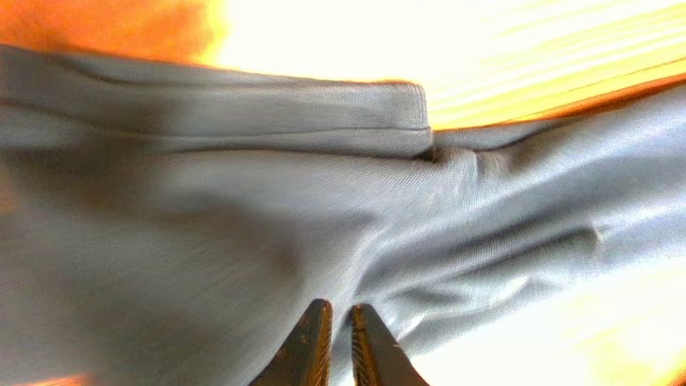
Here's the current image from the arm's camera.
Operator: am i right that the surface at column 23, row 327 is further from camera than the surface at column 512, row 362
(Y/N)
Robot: N
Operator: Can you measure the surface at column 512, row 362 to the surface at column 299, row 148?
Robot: around 27.4 cm
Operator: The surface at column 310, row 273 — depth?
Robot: around 18.8 cm
